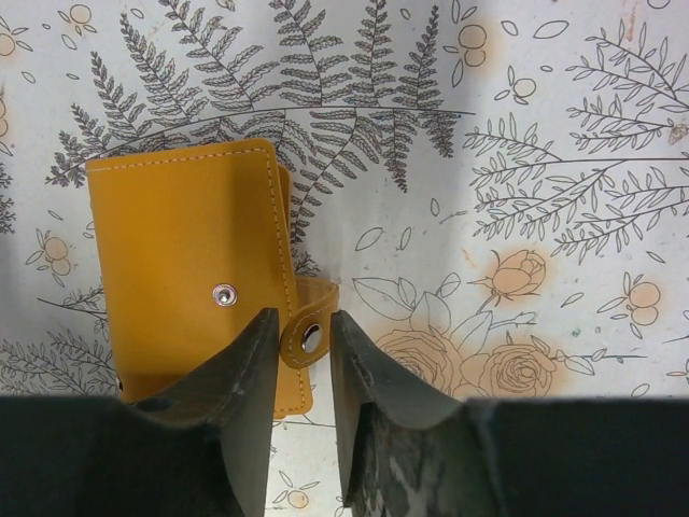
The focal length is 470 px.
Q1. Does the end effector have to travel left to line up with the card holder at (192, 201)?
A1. Yes

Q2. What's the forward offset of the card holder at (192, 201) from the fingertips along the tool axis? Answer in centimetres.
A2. 3.3 cm

